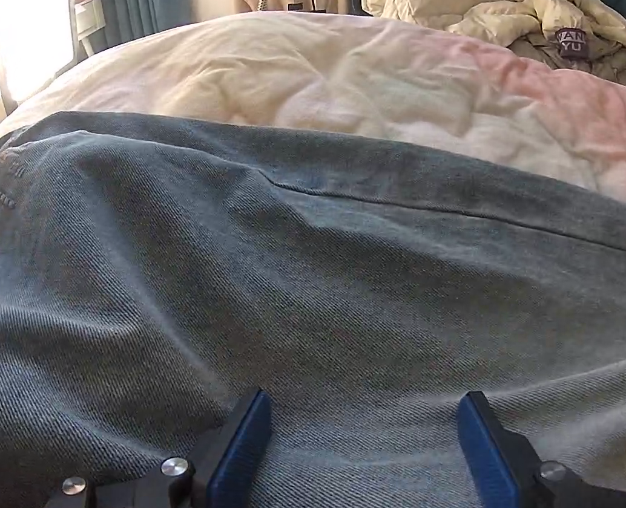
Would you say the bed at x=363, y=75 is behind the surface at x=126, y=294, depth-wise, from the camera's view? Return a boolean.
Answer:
True
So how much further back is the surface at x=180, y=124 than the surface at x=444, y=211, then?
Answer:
4.2cm.
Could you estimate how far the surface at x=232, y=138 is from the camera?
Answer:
21.2cm.
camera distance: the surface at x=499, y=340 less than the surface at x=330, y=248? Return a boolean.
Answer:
True
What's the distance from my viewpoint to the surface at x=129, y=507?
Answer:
6.2cm.
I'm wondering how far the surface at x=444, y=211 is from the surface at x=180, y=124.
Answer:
16.5cm.
